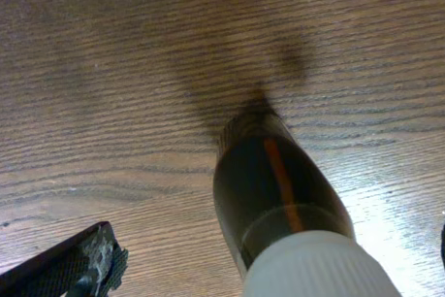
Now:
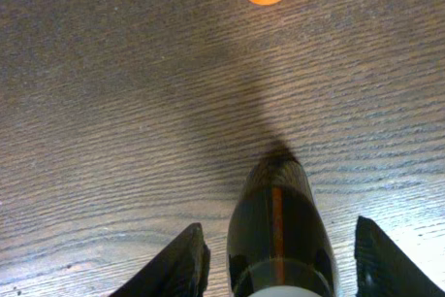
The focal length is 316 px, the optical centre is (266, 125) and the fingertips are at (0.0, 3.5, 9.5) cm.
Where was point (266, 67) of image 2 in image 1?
[248, 5]
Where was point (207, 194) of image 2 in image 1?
[175, 145]
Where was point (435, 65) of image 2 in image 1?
[424, 20]
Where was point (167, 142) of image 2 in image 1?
[129, 84]
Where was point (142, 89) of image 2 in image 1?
[98, 19]
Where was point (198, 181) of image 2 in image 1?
[164, 131]
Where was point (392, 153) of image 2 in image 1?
[372, 110]
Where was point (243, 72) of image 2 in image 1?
[223, 9]
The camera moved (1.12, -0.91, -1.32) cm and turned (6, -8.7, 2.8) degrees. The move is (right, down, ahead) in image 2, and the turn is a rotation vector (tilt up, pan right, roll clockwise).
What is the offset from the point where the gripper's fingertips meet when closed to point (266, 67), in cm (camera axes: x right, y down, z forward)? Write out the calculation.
Same point in image 1: (248, 5)
Lens distortion: small
Corrected for the turn = (248, 5) rotated by (-6, 8.7, -2.8) degrees = (291, 41)
Shift in y = 41 − 67 = -26 px
Pixels from centre = 41 − 125 = -84 px
Depth = (focal length × move down − pixels from centre × move ahead) / shift = (316 × (-0.91) − (-84) × (-1.32)) / (-26) = (-287.56 − 110.88) / (-26) = -398.44 / (-26) = 15.3 cm
Right of the camera = (x − centre x) × depth / focal length = (266 − 266) × 15.3 / 316 = 0.0 cm
Down from the camera = (y − centre y) × depth / focal length = (67 − 125) × 15.3 / 316 = -2.8 cm
Offset = (right, down, depth) − fingertips = (0.0, -2.8, 15.3) − (0.0, 3.5, 9.5) = (0.0, -6.3, 5.8) cm
Would closing now pinch that exact spot? no
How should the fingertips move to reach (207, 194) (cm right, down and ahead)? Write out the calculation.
Same point in image 1: (175, 145)
Lens distortion: small
Corrected for the turn = (175, 145) rotated by (-6, 8.7, -2.8) degrees = (226, 181)
Shift in x = 226 − 207 = 19 px
Pixels from centre = 226 − 266 = -40 px
Depth = (focal length × move right − pixels from centre × move ahead) / shift = (316 × 1.12 − (-40) × (-1.32)) / 19 = (353.92 − 52.8) / 19 = 301.12 / 19 = 15.8 cm
Right of the camera = (x − centre x) × depth / focal length = (207 − 266) × 15.8 / 316 = -3.0 cm
Down from the camera = (y − centre y) × depth / focal length = (194 − 125) × 15.8 / 316 = 3.5 cm
Offset = (right, down, depth) − fingertips = (-3.0, 3.5, 15.8) − (0.0, 3.5, 9.5) = (-3.0, 0.0, 6.3) cm
Would closing now pinch that exact spot? no
